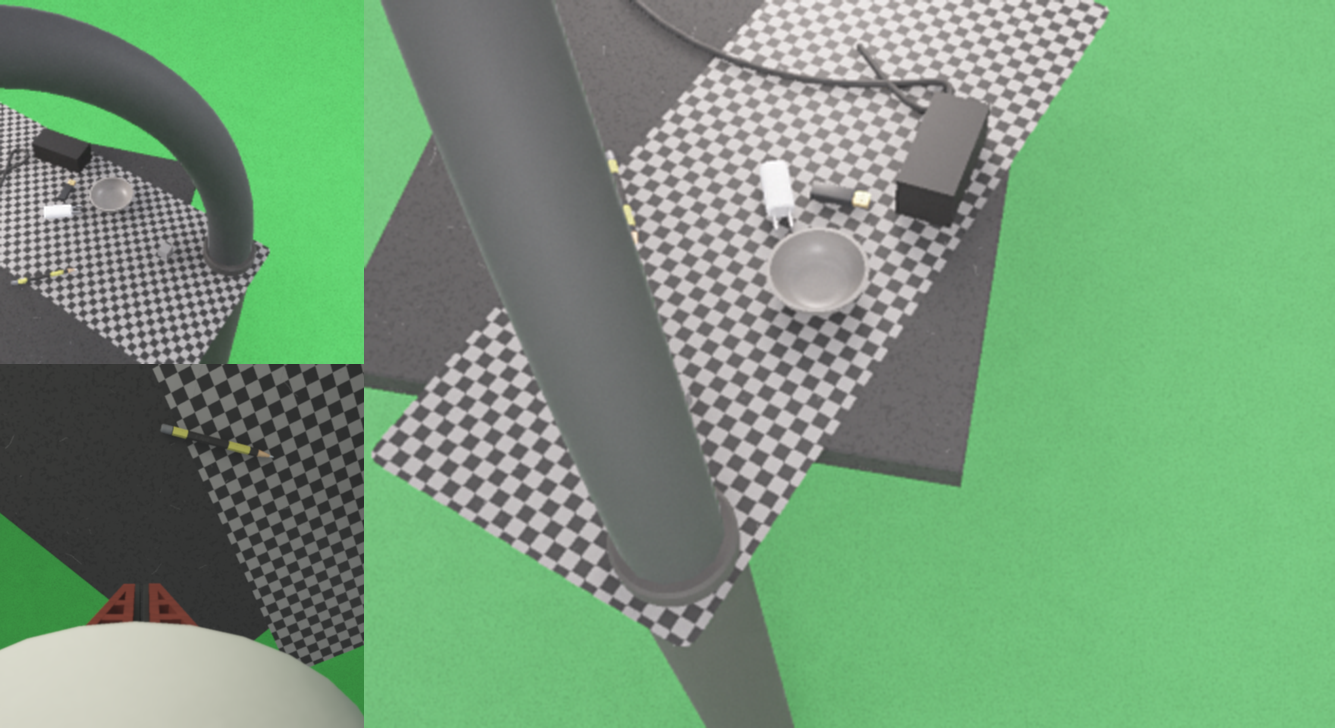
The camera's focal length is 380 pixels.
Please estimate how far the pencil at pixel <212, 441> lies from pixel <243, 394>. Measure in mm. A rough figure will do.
47 millimetres
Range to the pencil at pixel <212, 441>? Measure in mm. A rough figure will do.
340 millimetres
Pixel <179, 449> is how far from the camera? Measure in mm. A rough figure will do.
346 millimetres
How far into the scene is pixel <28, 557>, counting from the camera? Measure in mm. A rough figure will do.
1008 millimetres
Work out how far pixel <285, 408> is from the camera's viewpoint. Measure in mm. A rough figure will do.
344 millimetres
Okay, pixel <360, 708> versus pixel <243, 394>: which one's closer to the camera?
pixel <243, 394>
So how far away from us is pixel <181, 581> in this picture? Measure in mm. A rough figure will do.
396 millimetres
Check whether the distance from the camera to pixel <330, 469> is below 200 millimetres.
nope
